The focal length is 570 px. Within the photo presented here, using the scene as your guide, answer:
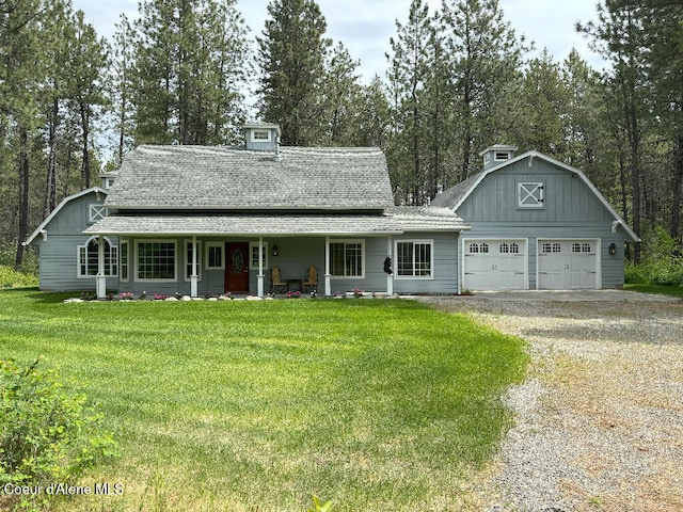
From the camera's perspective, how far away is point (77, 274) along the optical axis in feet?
69.2

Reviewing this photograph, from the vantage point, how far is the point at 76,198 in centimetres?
2102

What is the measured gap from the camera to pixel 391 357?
8.41 m

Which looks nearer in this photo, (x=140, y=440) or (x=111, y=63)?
(x=140, y=440)

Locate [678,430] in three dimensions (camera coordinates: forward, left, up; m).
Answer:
(5.26, -3.11, -1.61)

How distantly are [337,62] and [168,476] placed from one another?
30.7 meters

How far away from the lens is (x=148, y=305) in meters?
15.5

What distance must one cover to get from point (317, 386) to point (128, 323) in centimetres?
672

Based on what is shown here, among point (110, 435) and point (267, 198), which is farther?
point (267, 198)

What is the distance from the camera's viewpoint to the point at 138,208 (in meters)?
19.3

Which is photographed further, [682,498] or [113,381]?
[113,381]

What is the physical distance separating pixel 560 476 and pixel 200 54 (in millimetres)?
27308

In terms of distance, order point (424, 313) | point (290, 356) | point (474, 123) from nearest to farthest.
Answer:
point (290, 356), point (424, 313), point (474, 123)

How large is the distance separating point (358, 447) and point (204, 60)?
1039 inches

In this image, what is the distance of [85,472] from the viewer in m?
3.95

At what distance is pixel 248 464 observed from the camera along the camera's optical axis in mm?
4305

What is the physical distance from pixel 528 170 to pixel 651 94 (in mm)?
5231

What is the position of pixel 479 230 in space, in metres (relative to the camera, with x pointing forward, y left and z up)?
(21.11, -5.12, 0.93)

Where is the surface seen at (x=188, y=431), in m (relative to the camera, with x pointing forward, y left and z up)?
(5.05, 1.36, -1.56)

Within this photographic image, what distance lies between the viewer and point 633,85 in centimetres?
2295

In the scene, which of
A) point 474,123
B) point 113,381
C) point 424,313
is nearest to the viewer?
point 113,381

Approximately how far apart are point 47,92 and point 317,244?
16684mm

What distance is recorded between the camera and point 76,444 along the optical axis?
3768 mm
